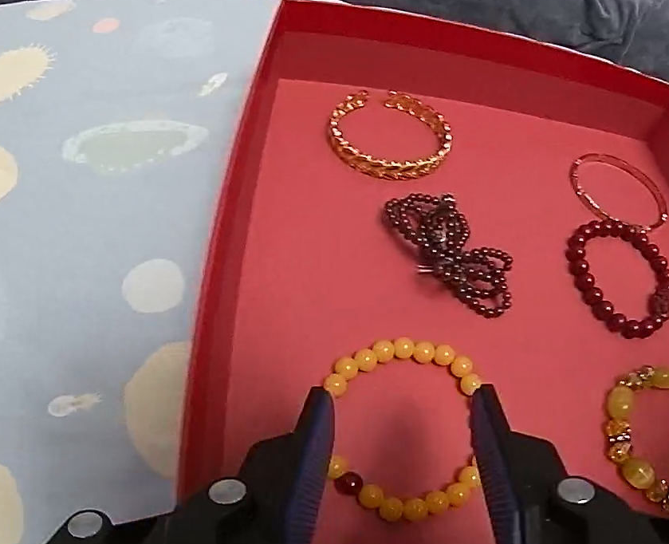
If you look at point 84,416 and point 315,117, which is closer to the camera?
point 84,416

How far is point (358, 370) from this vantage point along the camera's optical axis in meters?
0.164

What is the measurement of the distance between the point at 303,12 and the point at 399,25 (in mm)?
48

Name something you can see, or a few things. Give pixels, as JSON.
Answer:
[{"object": "gold chain cuff", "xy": [391, 131]}, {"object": "red bead bracelet", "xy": [623, 277]}, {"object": "yellow bead bracelet", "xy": [403, 437]}, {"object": "thin gold bangle", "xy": [619, 191]}, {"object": "red tray", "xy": [233, 230]}]

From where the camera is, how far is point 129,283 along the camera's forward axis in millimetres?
176

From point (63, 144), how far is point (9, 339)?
0.103 meters

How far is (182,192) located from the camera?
0.665ft

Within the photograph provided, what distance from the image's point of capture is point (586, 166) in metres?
0.242

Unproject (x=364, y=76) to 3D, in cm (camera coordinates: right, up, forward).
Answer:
(1.4, 10.3, 24.6)

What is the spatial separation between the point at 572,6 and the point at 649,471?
2.510 ft

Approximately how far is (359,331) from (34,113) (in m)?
0.210

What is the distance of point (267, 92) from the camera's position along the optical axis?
205mm

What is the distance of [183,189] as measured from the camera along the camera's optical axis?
0.667 ft

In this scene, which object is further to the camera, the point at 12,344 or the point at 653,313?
the point at 653,313

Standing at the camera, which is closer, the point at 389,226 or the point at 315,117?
the point at 389,226

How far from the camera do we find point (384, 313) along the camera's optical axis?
0.589 ft

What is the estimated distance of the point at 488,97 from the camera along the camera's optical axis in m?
0.252

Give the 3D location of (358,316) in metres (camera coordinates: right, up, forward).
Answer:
(0.009, -0.016, 0.178)
